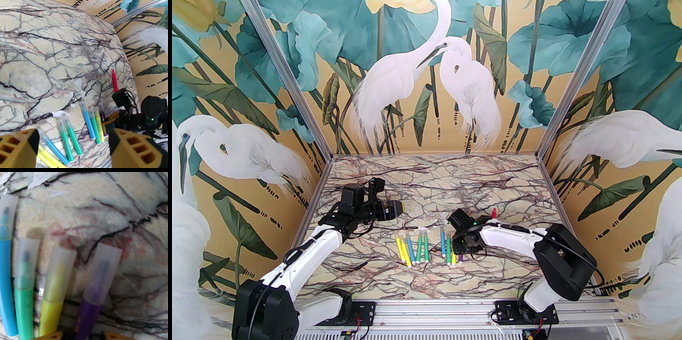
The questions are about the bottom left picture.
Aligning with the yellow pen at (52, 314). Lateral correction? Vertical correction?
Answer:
1.0 inches left; 0.8 inches up
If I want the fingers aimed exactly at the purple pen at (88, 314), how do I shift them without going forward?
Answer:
0.0 inches right; 0.9 inches up
